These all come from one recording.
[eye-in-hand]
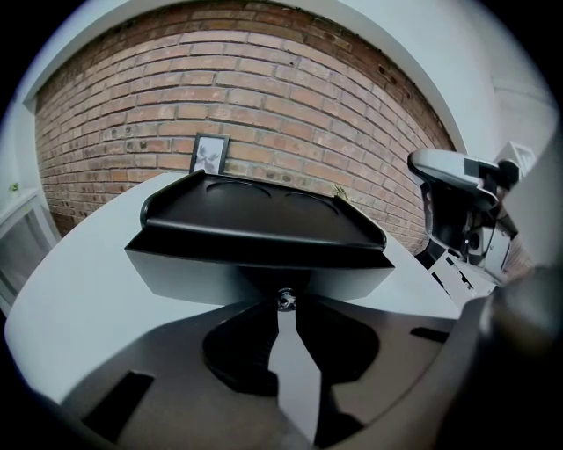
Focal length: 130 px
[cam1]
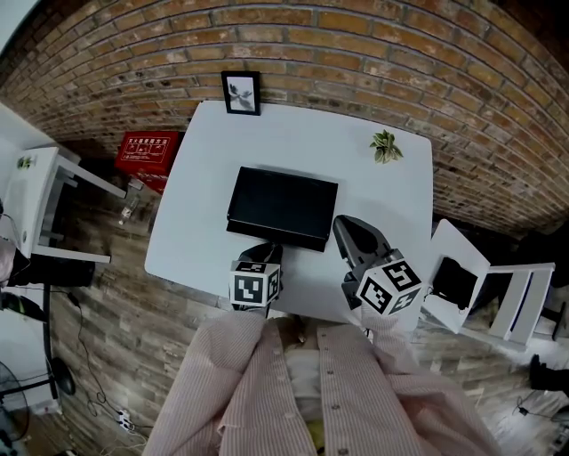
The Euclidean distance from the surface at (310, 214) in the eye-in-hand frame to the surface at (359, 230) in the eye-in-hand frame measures 6.4 centimeters.
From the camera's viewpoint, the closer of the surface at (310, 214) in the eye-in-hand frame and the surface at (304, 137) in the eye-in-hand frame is the surface at (310, 214) in the eye-in-hand frame.
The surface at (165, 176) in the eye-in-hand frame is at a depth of 34.0 centimeters.
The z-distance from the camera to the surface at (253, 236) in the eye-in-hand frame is 11.1 centimeters.
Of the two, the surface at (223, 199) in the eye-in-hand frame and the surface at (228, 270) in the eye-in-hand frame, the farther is the surface at (223, 199) in the eye-in-hand frame.
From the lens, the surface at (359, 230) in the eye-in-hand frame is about 15.1 centimeters away.
